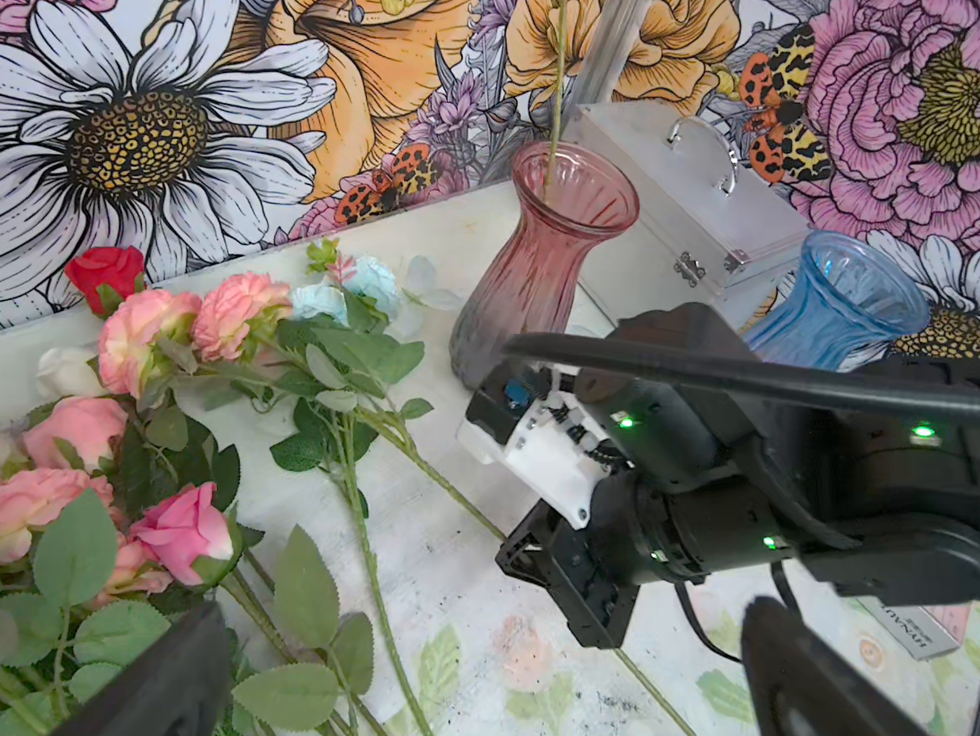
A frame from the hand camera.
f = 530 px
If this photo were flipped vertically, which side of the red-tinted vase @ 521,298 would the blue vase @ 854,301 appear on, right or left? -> Right
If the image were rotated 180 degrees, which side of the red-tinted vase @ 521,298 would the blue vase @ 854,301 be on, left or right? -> Left
